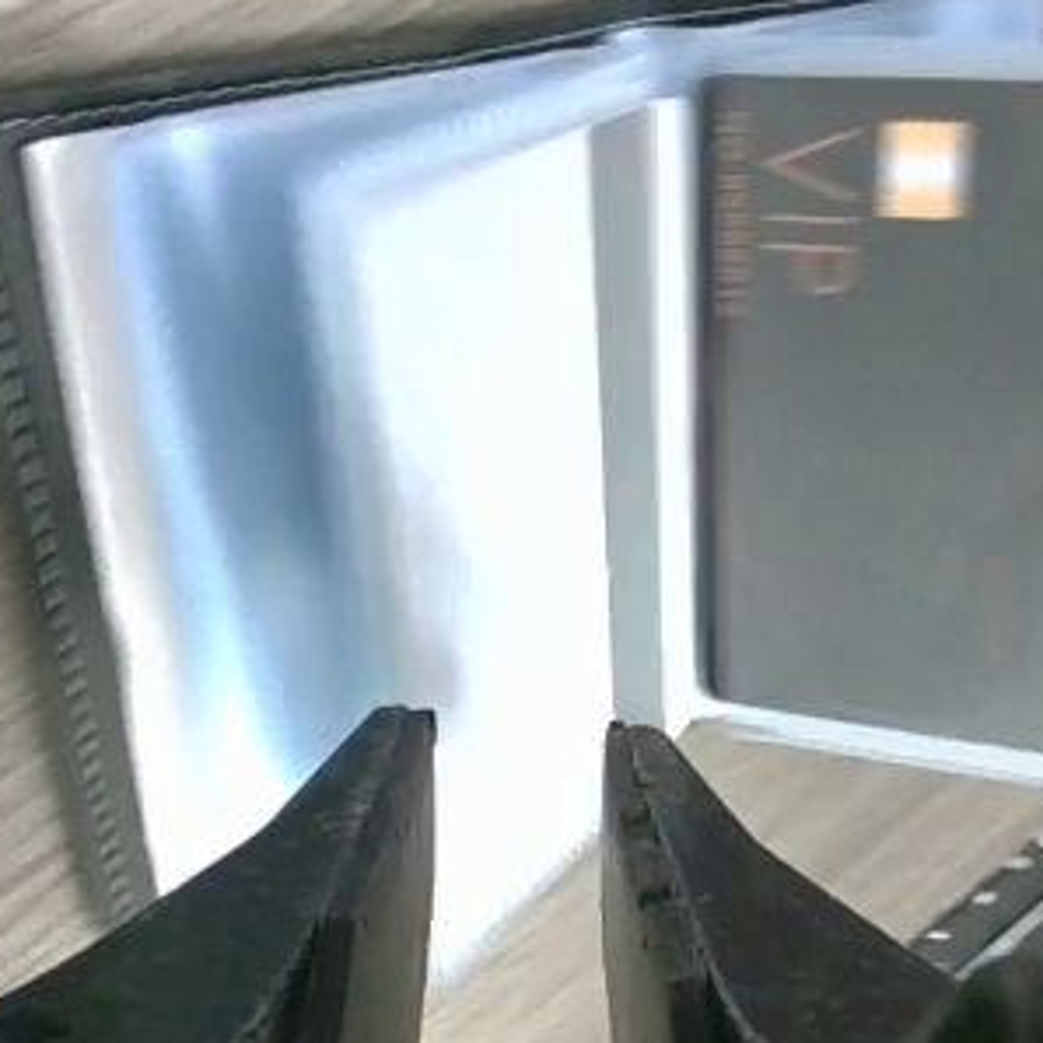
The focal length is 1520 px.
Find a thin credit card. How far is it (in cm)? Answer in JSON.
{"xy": [932, 208], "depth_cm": 17.3}
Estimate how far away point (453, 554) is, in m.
0.190
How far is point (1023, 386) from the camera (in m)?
0.177
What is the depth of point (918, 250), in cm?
17.6
